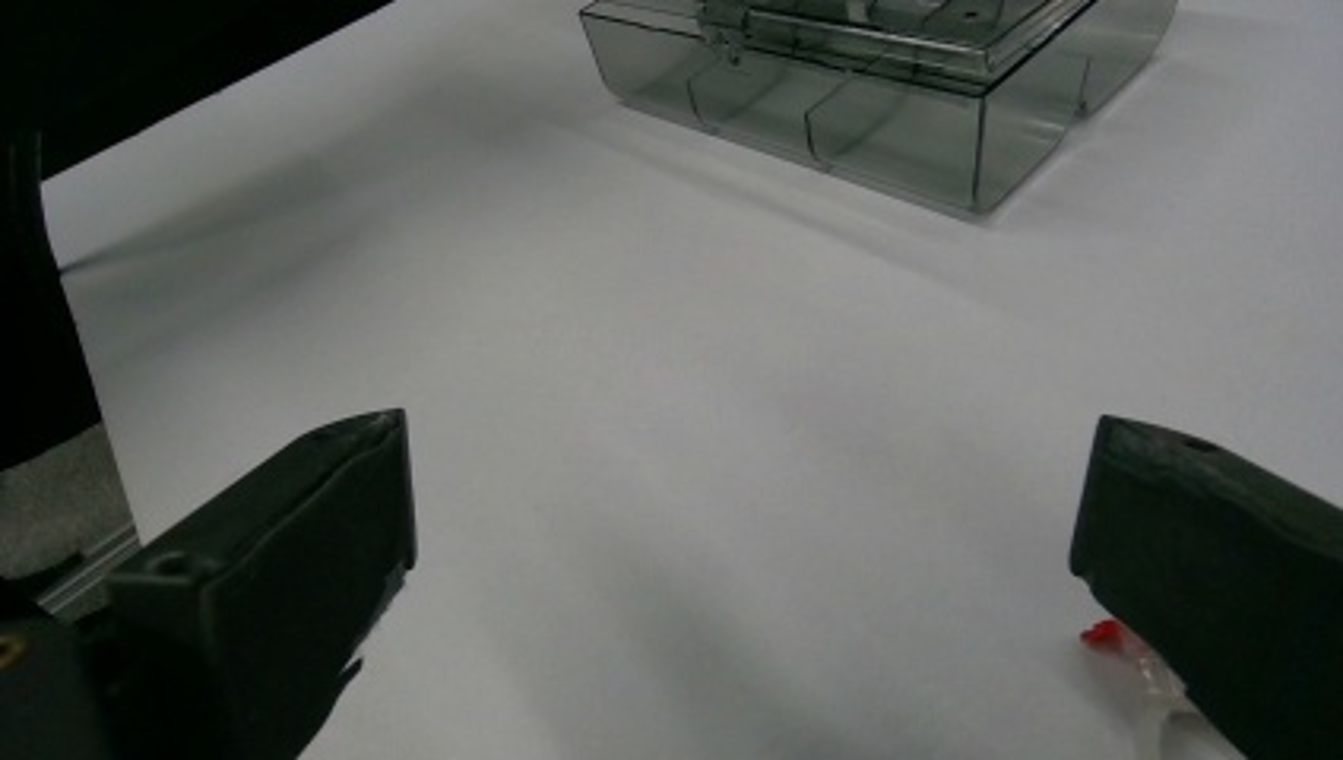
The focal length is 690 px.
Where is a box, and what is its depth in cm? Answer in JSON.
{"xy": [920, 96], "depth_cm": 19.0}
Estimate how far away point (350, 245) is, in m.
0.301
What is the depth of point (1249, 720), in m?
0.064
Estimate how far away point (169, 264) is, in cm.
34.0
